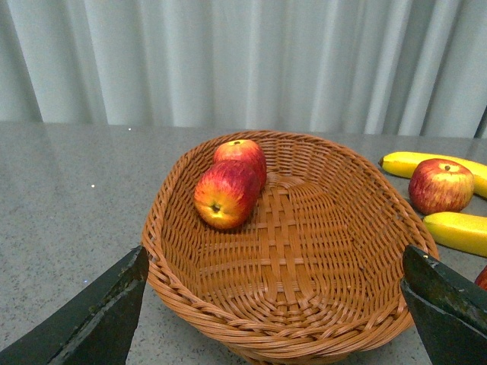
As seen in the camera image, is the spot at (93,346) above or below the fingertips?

below

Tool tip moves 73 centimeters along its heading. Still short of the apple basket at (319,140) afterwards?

no

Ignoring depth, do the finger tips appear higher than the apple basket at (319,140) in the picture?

no

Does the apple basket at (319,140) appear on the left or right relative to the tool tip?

right

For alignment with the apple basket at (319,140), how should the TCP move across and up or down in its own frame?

right by 9.8 centimeters, down by 8.6 centimeters

